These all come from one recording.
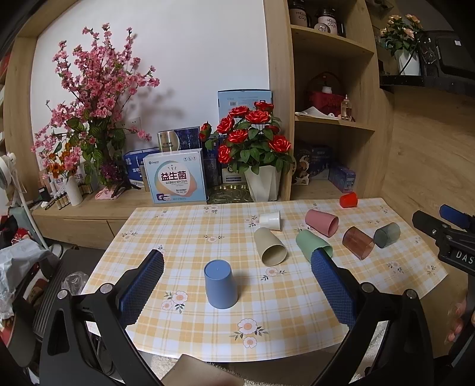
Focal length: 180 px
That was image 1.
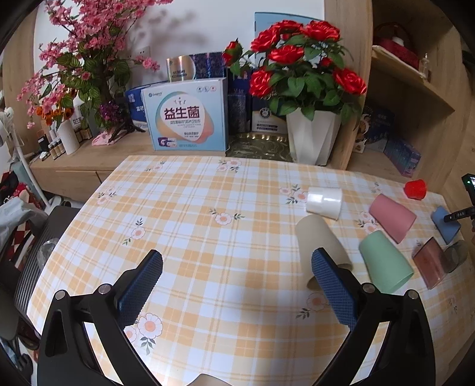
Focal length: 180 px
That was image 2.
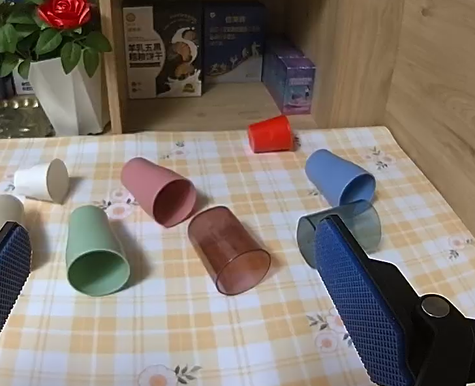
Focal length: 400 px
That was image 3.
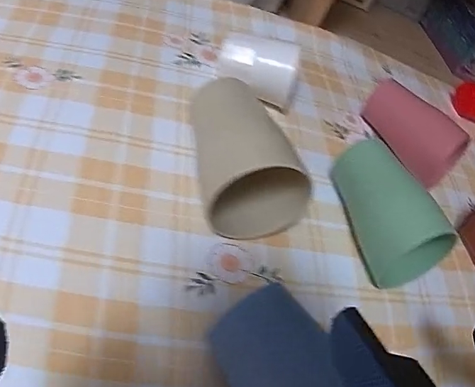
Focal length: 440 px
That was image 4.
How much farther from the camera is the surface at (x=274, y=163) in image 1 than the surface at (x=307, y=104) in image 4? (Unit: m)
0.227
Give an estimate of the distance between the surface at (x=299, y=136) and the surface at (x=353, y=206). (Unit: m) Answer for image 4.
0.095
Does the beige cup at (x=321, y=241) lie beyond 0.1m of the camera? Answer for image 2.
yes
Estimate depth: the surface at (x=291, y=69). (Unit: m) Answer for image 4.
0.359
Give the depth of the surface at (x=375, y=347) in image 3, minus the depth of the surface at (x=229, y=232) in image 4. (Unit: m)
-0.211
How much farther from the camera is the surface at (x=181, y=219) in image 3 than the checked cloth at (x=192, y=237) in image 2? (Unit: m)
0.247
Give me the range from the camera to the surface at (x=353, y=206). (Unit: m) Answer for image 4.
0.331
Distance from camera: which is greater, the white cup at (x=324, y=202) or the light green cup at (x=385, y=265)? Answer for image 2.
white cup
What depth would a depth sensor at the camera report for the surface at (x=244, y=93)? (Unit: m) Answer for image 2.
0.594
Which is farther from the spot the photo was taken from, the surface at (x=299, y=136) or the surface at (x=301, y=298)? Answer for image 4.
surface at (x=299, y=136)
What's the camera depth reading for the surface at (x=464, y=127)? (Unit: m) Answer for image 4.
0.563
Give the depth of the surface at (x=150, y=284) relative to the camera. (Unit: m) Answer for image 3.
0.468
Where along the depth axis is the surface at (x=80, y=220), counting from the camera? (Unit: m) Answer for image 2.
0.324
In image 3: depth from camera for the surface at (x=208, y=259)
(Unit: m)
0.456
